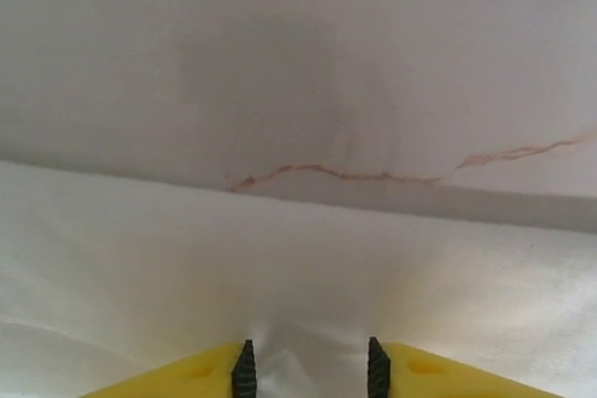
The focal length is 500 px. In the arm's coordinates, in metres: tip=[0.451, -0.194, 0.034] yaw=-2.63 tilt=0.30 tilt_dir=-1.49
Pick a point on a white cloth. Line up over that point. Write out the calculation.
White cloth: at (53, 285)
Spot straight below the gripper: (304, 340)
Gap right in the picture ~ -0.050 m
Gap up in the picture ~ 0.015 m
Picture right, in the arm's axes = (cos(yaw), sin(yaw)) = (cos(-2.63), sin(-2.63)) = (-0.872, -0.490)
Picture up, in the arm's axes = (-sin(yaw), cos(yaw)) = (0.490, -0.872)
Move = gap right * picture right + gap up * picture up = -0.050 * (-0.872, -0.490) + 0.015 * (0.490, -0.872) = (0.051, 0.011) m
New position = tip + move = (0.451, -0.194) + (0.051, 0.011) = (0.502, -0.183) m
Distance to move = sqrt(0.051**2 + 0.011**2) = 0.052 m
Lined up before moving (within 0.02 m)? 0.052 >= 0.02, so no
